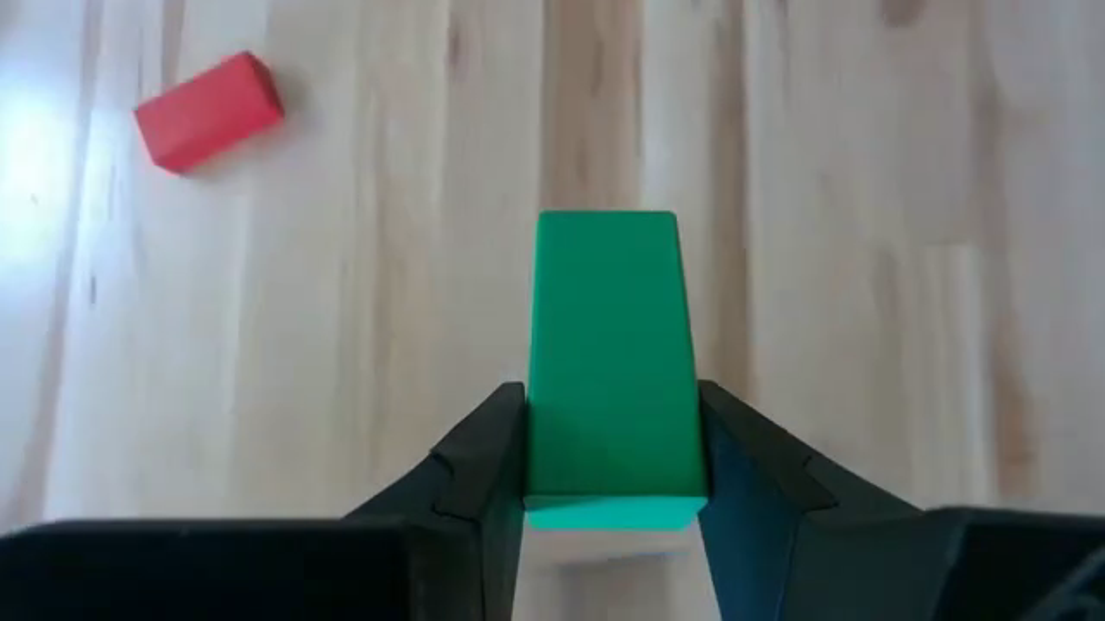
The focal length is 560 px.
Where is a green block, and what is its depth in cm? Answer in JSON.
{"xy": [612, 366], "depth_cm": 10.0}
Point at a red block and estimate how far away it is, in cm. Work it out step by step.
Location: (209, 111)
Opposite edges: (144, 146), (274, 81)
Size in the image = √((274 − 144)² + (146 − 81)²) = 145 px
Real size ≈ 6.5 cm
Depth = focal length × real size / size in the image = 560 × 6.5 / 145 = 25.1 cm
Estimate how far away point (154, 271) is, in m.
0.258
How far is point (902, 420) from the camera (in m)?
0.216
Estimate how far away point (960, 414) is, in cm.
21.4
